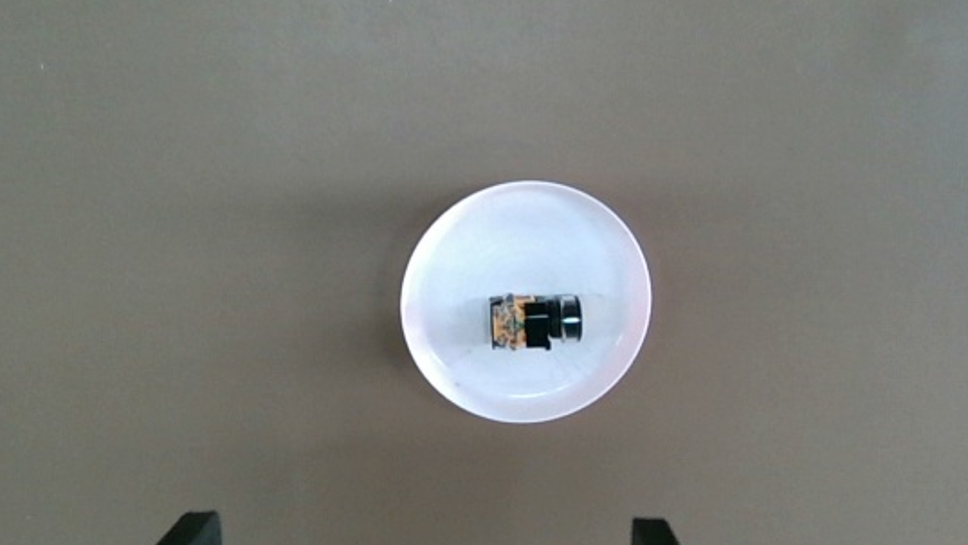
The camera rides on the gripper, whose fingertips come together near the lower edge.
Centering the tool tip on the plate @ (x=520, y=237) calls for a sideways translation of 0.045 meters to the right.
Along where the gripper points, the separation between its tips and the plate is 0.359 meters.
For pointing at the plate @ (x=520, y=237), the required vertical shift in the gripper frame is up.
